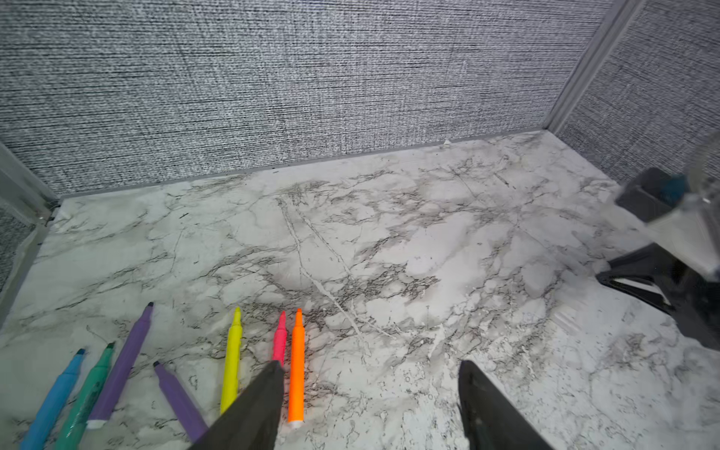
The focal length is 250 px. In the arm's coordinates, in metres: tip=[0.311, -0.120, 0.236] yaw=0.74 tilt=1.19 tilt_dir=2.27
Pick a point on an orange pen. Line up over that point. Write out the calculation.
Orange pen: at (296, 405)
Going straight down, the gripper lands at: (347, 430)
Offset right in the image ≈ -0.056 m
Offset up in the image ≈ 0.019 m
Image right, in the arm's axes = (cos(yaw), sin(yaw)) = (cos(0.74), sin(0.74)) = (0.738, 0.674)
Image up, in the arm's axes = (-sin(yaw), cos(yaw)) = (-0.674, 0.738)
Move = offset right * image right + offset up * image up = -0.056 * (0.738, 0.674) + 0.019 * (-0.674, 0.738) = (-0.054, -0.024) m
New position = tip + move = (0.311, -0.120) + (-0.054, -0.024) = (0.257, -0.144) m
Length of the move = sqrt((-0.054)^2 + (-0.024)^2) = 0.059 m
Lined up already (within 0.02 m)? 0.059 >= 0.02, so no
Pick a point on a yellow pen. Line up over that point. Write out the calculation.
Yellow pen: at (233, 345)
Going straight down, the gripper lands at: (347, 430)
Offset right in the image ≈ -0.137 m
Offset up in the image ≈ 0.072 m
Image right, in the arm's axes = (cos(yaw), sin(yaw)) = (cos(0.74), sin(0.74)) = (0.738, 0.674)
Image up, in the arm's axes = (-sin(yaw), cos(yaw)) = (-0.674, 0.738)
Move = offset right * image right + offset up * image up = -0.137 * (0.738, 0.674) + 0.072 * (-0.674, 0.738) = (-0.150, -0.039) m
New position = tip + move = (0.311, -0.120) + (-0.150, -0.039) = (0.161, -0.159) m
Length of the move = sqrt((-0.150)^2 + (-0.039)^2) = 0.155 m
Lined up already (within 0.02 m)? 0.155 >= 0.02, so no
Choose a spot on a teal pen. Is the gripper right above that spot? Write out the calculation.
Teal pen: at (73, 427)
Going straight down, the gripper lands at: (347, 430)
Offset right in the image ≈ -0.266 m
Offset up in the image ≈ 0.001 m
Image right, in the arm's axes = (cos(yaw), sin(yaw)) = (cos(0.74), sin(0.74)) = (0.738, 0.674)
Image up, in the arm's axes = (-sin(yaw), cos(yaw)) = (-0.674, 0.738)
Move = offset right * image right + offset up * image up = -0.266 * (0.738, 0.674) + 0.001 * (-0.674, 0.738) = (-0.197, -0.179) m
New position = tip + move = (0.311, -0.120) + (-0.197, -0.179) = (0.114, -0.299) m
Length of the move = sqrt((-0.197)^2 + (-0.179)^2) = 0.266 m
Lined up (within 0.02 m)? 0.266 >= 0.02, so no
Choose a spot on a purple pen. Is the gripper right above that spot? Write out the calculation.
Purple pen: at (111, 392)
Going straight down, the gripper lands at: (347, 430)
Offset right in the image ≈ -0.247 m
Offset up in the image ≈ 0.028 m
Image right, in the arm's axes = (cos(yaw), sin(yaw)) = (cos(0.74), sin(0.74)) = (0.738, 0.674)
Image up, in the arm's axes = (-sin(yaw), cos(yaw)) = (-0.674, 0.738)
Move = offset right * image right + offset up * image up = -0.247 * (0.738, 0.674) + 0.028 * (-0.674, 0.738) = (-0.201, -0.146) m
New position = tip + move = (0.311, -0.120) + (-0.201, -0.146) = (0.110, -0.266) m
Length of the move = sqrt((-0.201)^2 + (-0.146)^2) = 0.248 m
Lined up (within 0.02 m)? 0.248 >= 0.02, so no
